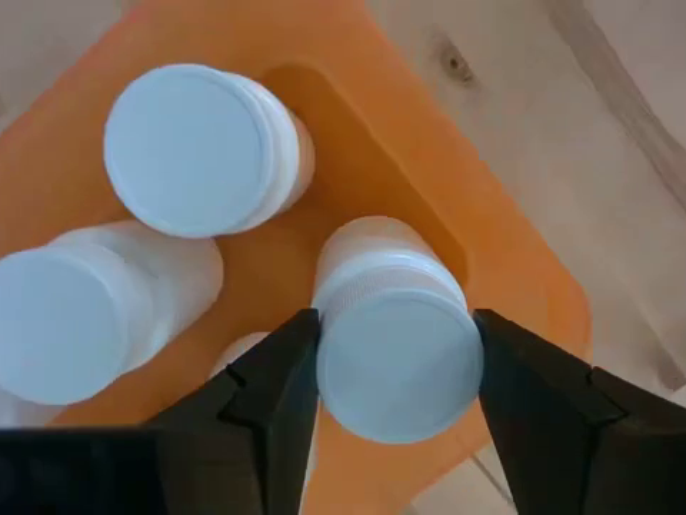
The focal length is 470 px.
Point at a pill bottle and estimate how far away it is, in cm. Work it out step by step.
Position in the image: (398, 348)
Endpoints: (322, 334), (475, 324)
Apparent size = √((475 − 322)² + (334 − 324)²) = 153 px
Physical size ≈ 3.1 cm
Distance = focal length × physical size / apparent size = 470 × 3.1 / 153 = 9.5 cm
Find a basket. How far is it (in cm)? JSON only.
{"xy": [508, 272], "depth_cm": 17.4}
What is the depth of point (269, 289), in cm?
17.3
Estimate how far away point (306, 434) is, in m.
0.089
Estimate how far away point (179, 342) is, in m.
0.176
